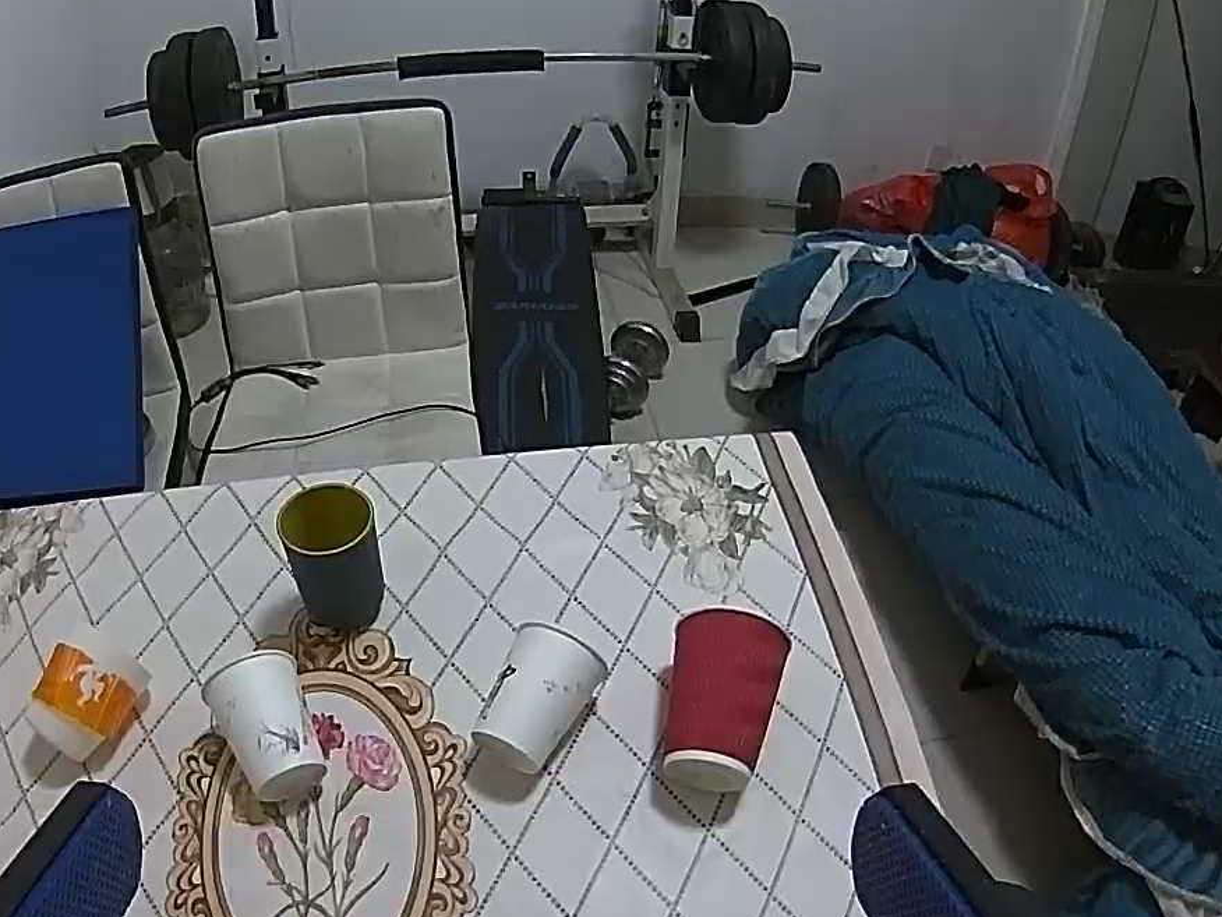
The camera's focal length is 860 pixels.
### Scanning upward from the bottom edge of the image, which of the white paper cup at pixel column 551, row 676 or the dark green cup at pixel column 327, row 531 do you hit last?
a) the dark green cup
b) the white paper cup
a) the dark green cup

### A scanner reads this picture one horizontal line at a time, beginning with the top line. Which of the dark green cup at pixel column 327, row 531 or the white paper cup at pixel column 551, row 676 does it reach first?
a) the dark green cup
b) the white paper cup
a) the dark green cup

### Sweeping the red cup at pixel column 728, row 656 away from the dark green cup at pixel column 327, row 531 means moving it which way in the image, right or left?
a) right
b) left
a) right

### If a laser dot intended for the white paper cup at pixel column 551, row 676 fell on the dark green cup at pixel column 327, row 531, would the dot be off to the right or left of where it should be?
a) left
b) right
a) left

